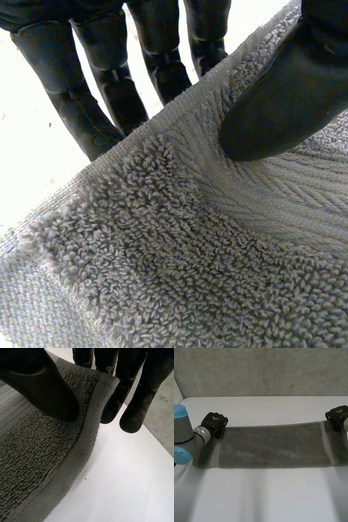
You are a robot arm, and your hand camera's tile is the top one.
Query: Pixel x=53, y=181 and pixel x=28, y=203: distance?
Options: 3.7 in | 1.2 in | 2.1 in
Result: 2.1 in
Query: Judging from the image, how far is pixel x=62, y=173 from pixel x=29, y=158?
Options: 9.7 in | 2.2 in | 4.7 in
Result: 2.2 in
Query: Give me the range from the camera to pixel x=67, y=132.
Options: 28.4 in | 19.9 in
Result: 19.9 in
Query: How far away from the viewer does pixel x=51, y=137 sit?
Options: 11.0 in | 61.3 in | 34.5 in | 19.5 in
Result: 19.5 in
